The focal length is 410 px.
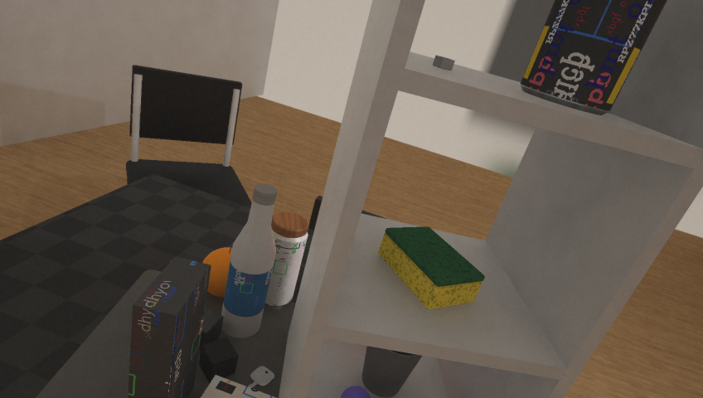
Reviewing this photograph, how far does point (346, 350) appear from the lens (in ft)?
2.034

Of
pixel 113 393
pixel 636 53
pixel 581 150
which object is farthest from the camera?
pixel 113 393

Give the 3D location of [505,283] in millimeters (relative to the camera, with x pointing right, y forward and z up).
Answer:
(181, 487, -99)

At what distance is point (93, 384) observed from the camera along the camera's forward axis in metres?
0.487

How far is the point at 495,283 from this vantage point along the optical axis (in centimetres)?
48.1

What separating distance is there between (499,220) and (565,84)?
26.7cm

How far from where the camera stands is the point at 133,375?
400 millimetres

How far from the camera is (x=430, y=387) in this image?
0.597m

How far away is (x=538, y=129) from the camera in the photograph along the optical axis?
509 mm

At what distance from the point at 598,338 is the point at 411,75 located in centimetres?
28.5

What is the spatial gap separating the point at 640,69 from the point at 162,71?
5.427 ft

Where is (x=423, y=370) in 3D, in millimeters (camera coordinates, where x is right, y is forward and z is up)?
(108, 624, -258)

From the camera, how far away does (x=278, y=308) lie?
68.4 centimetres

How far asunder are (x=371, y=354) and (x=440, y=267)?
0.647ft

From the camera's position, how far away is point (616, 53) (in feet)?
0.994

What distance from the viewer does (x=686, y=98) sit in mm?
315

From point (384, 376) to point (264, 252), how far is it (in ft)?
0.741

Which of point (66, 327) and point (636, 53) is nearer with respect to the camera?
point (636, 53)

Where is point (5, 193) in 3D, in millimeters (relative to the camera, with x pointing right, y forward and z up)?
(-1734, 2073, 27)

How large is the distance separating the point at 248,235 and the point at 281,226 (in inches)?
3.23

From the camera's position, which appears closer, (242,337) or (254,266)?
(254,266)

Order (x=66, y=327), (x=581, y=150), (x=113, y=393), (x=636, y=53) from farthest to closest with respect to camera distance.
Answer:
(x=66, y=327) → (x=113, y=393) → (x=581, y=150) → (x=636, y=53)

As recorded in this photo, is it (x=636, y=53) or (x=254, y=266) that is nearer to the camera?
(x=636, y=53)
